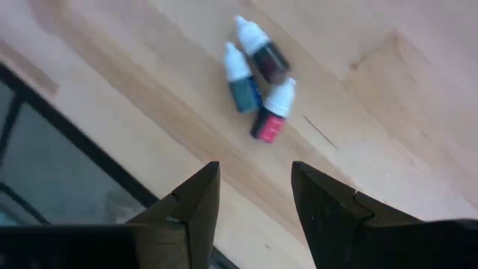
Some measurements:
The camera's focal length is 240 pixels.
Input: In a straight line, is the small vial at (269,60) within 5 in of where the gripper's fingertips are? Return a boolean.
Output: true
Input: Is it more than 4.3 in in a straight line from the gripper's fingertips to the red-labelled vial at (274,112)? Return a boolean.
Output: false
